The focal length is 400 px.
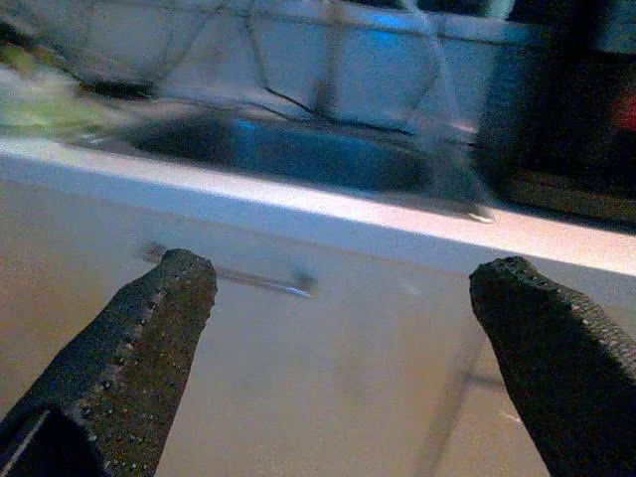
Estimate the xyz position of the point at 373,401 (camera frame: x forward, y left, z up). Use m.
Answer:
(0.496, -0.074, -0.210)

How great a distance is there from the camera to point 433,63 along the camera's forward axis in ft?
2.571

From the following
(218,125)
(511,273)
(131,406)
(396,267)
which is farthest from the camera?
(218,125)

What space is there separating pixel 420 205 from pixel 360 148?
1.169 ft

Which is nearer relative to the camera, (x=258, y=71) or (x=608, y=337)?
(x=608, y=337)

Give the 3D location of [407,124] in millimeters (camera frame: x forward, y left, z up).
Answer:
(846, -200, 230)

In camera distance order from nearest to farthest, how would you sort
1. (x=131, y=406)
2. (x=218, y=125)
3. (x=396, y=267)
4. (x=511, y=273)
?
(x=131, y=406) < (x=511, y=273) < (x=396, y=267) < (x=218, y=125)

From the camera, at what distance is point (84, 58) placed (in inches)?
36.90

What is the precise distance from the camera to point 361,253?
40.0 centimetres

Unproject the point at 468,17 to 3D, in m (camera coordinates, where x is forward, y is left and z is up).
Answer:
(0.728, -0.284, 0.395)

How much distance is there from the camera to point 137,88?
891mm

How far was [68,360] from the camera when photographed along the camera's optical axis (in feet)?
0.198

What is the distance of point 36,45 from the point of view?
0.895 meters

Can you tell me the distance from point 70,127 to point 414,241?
19.77 inches

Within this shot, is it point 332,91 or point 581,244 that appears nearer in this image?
point 581,244

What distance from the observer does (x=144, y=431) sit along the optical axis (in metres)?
0.065

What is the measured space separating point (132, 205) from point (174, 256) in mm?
383

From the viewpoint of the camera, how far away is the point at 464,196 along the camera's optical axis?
505 millimetres

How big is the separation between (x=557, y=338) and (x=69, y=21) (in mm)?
1145

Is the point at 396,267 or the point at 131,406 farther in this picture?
the point at 396,267

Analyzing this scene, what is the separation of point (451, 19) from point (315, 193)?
20.51 inches

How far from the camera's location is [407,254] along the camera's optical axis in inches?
15.41
